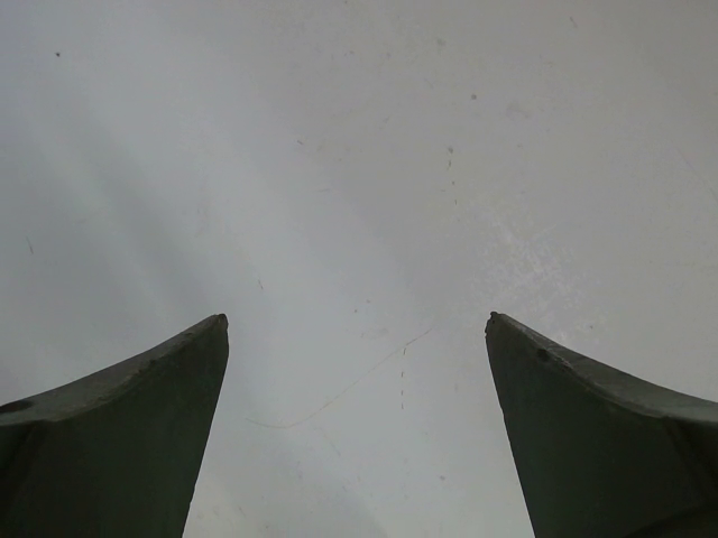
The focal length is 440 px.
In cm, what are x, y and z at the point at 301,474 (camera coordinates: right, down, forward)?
(-5.1, 16.6, 35.8)

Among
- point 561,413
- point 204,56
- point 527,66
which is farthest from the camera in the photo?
point 527,66

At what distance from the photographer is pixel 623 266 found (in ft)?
1.22

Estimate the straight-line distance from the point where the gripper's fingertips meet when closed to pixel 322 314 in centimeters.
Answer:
20.5

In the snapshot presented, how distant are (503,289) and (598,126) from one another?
6.21 inches

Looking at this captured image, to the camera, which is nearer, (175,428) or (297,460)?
(175,428)

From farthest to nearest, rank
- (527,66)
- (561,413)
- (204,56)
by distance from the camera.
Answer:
(527,66) → (204,56) → (561,413)

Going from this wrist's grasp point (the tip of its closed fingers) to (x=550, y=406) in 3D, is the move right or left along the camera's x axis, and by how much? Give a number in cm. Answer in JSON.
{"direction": "right", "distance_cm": 4.5}

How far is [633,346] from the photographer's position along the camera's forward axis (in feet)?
1.23

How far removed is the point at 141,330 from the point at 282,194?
152 mm

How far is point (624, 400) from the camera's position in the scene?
0.08 metres

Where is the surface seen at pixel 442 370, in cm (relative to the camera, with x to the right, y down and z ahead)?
(6.6, 8.1, 36.3)

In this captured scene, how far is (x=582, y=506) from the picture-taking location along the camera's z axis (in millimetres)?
86

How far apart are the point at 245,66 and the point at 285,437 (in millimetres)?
294

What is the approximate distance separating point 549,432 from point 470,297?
0.27 metres

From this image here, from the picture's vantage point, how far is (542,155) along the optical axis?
0.36 metres

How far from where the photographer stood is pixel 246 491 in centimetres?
35.4

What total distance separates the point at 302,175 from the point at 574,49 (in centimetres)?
24.6

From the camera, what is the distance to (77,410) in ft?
0.24

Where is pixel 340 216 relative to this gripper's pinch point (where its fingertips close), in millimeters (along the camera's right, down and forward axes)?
(-16, -62, 198)

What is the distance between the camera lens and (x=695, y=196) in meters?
0.37

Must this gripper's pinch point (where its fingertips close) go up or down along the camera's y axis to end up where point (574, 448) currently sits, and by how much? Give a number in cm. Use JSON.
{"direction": "down", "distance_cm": 1.8}

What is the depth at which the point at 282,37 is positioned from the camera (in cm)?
33.5

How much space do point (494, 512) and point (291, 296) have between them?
10.04 inches

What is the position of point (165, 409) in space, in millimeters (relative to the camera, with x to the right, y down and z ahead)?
(-46, 32, 101)

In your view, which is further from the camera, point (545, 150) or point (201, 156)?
point (545, 150)

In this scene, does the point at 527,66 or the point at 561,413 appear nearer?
the point at 561,413
